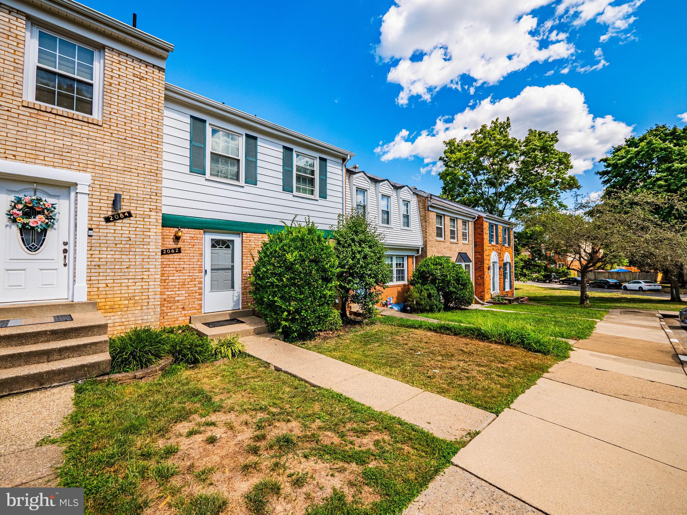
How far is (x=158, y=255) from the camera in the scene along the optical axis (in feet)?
21.9

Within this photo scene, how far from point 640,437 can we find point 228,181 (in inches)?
364

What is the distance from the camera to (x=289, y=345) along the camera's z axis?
672cm

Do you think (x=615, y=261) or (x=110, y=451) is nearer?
(x=110, y=451)

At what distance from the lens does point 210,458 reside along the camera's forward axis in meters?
2.82

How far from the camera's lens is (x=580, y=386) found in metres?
4.93

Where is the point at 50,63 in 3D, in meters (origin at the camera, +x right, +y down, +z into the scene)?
(-5.62, -3.72, 5.73)

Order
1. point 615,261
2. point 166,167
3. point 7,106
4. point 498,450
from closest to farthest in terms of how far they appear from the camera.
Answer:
point 498,450 < point 7,106 < point 166,167 < point 615,261

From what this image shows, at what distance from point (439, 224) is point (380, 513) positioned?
1683 centimetres

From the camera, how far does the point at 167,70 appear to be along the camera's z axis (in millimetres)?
7066

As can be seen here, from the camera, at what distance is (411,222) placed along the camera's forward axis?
16062 millimetres

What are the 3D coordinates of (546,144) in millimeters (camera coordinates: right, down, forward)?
(19760, -11028, 29047)

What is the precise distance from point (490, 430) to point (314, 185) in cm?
897

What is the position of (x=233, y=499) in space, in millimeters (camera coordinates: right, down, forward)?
(-861, 1892, 2338)

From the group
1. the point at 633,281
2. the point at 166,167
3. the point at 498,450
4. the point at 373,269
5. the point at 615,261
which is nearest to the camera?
the point at 498,450

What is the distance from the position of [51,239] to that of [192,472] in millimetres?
5569

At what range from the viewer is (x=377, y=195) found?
1425 centimetres

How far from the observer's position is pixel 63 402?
3684 millimetres

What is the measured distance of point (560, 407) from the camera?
411 cm

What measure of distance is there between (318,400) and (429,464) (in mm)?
1737

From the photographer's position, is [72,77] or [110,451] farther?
[72,77]

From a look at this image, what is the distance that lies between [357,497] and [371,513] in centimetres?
18

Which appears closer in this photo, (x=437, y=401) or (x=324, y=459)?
(x=324, y=459)
